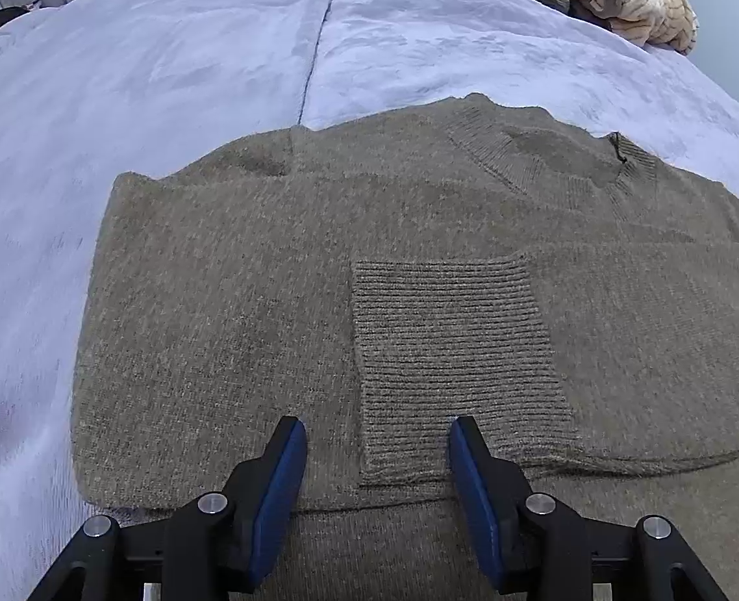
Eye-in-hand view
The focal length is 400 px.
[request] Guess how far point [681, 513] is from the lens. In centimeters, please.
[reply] 10.3
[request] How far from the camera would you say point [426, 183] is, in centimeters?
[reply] 16.9
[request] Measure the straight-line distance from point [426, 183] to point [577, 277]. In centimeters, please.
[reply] 7.7
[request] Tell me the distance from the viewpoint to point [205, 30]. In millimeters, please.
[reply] 293
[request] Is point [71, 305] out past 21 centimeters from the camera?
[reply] No
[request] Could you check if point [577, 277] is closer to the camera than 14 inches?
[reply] Yes
